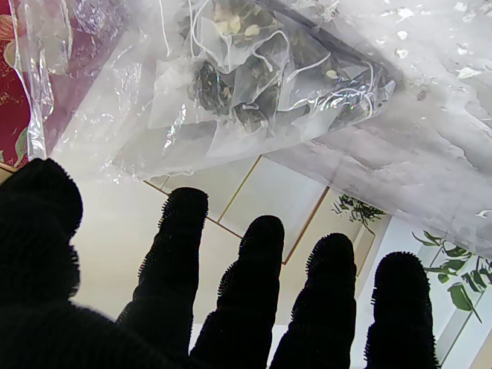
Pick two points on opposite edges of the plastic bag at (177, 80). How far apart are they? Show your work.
True span: about 21.0 cm
Edge pixels: (23, 80), (392, 80)
Span in pixels = 392 - 23 = 369 px
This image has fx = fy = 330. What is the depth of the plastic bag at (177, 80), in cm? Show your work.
Depth = focal length * true span / span in pixels = 330 * 21.0 / 369 = 18.8 cm
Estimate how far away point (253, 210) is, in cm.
49.6
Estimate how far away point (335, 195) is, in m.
0.480
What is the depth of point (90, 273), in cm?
53.9
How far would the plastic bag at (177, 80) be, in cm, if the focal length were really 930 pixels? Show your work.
Depth = focal length * true span / span in pixels = 930 * 21.0 / 369 = 52.9 cm
